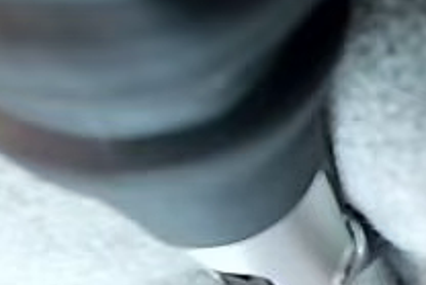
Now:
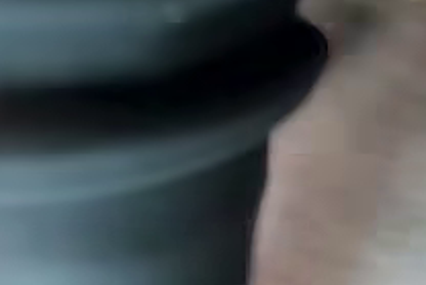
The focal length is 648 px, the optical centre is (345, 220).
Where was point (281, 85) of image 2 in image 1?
on the gripper
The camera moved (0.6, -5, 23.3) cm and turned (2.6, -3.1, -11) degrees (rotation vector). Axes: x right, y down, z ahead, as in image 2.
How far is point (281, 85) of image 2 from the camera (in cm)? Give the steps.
Match in image 1: it moves with the camera, so can't triangulate
Depth by eye ≈ 6.1 cm
